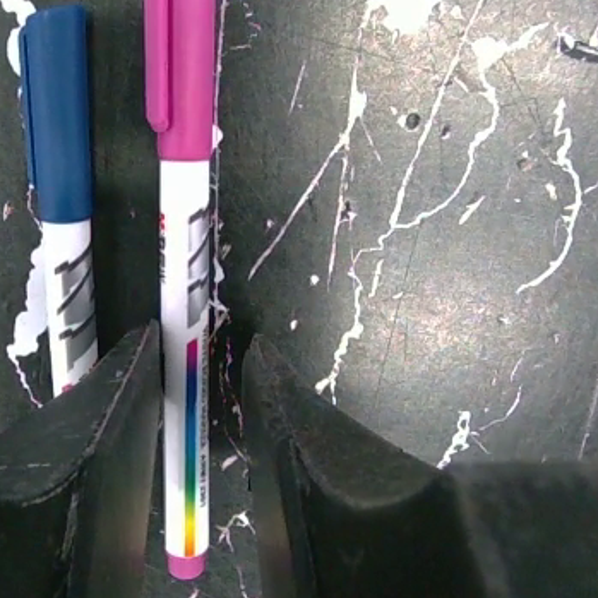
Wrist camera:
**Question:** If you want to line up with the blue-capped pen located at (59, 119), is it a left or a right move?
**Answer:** Confirmed: left.

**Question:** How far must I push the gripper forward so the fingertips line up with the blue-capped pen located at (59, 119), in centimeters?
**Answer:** Something like 2.3 cm.

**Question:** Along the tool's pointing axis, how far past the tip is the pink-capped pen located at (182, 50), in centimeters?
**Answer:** Around 2.8 cm to go.

